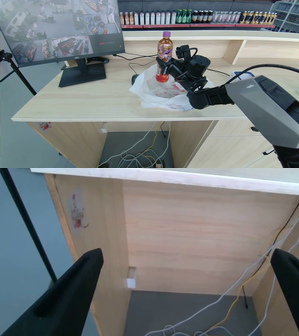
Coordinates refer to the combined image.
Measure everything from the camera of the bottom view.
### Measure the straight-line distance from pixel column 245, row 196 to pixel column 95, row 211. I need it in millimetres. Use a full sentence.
The direct distance between pixel column 245, row 196 and pixel column 95, row 211 works out to 612 mm.

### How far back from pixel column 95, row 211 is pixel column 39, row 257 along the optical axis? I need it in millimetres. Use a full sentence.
Taking pixel column 95, row 211 as the reference, pixel column 39, row 257 is farther away by 948 mm.

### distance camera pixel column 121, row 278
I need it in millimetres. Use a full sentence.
From the lens, pixel column 121, row 278 is about 1015 mm away.

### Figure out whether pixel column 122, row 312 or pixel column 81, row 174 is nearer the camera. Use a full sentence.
Comparing how far pixel column 81, row 174 and pixel column 122, row 312 are from the camera, the nearer is pixel column 81, row 174.

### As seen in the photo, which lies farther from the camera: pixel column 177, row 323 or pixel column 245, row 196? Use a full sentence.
Comparing how far pixel column 177, row 323 and pixel column 245, row 196 are from the camera, the farther is pixel column 177, row 323.

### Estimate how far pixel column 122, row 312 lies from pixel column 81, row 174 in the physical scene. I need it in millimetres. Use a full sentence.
Measured in 3D, the distance from pixel column 81, row 174 to pixel column 122, row 312 is 845 mm.

